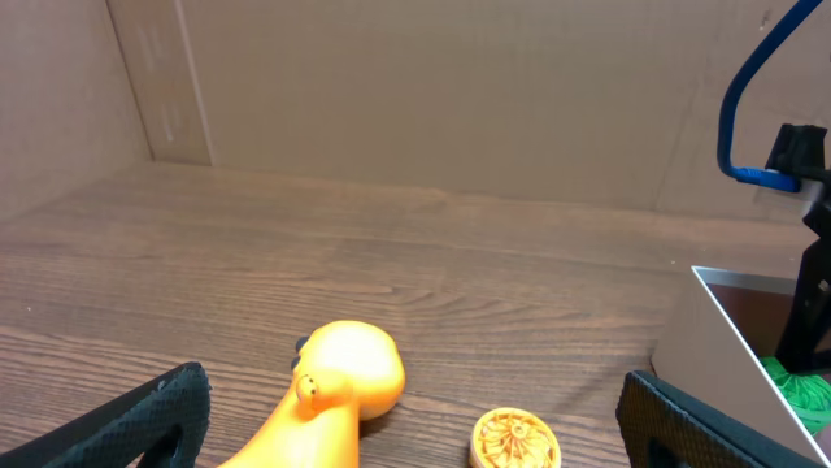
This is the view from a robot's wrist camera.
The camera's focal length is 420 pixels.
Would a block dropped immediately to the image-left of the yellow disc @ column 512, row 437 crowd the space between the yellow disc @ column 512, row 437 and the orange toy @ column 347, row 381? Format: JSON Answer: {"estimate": "yes"}
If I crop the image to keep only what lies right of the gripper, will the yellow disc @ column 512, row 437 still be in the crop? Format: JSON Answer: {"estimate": "yes"}
